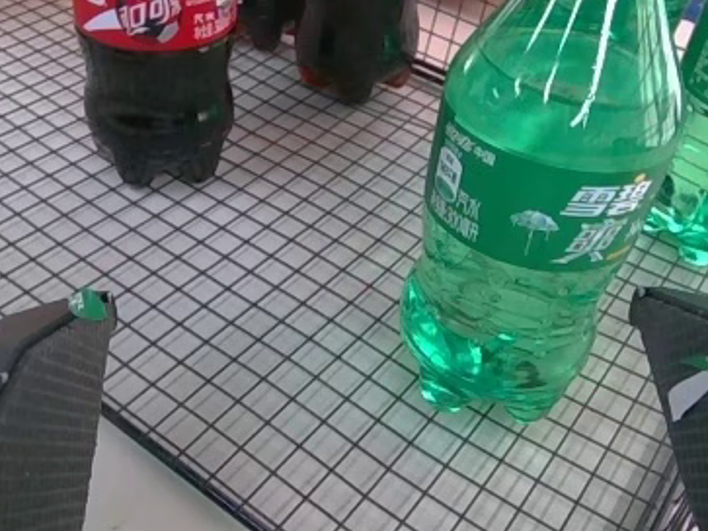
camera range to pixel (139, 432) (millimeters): 238
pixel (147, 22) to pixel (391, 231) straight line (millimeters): 131
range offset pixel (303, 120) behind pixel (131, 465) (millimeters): 157
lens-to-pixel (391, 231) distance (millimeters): 335
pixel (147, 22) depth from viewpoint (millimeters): 275
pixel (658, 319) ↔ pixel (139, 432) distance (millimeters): 181
